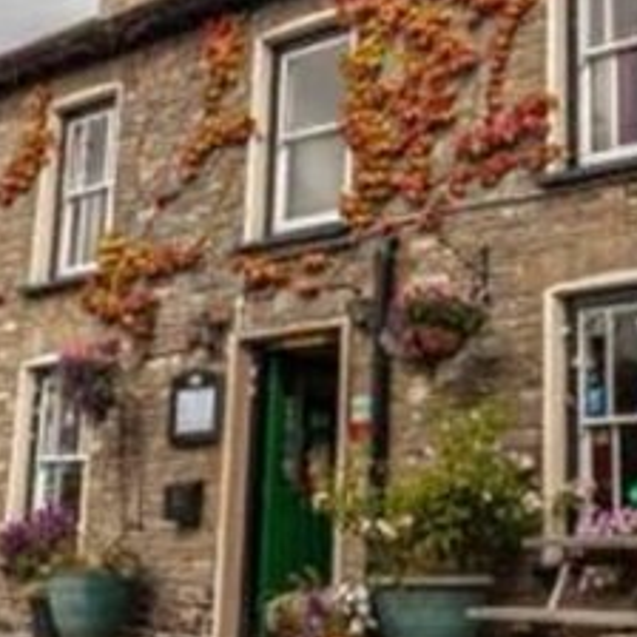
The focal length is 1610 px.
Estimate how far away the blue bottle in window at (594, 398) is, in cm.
999.2
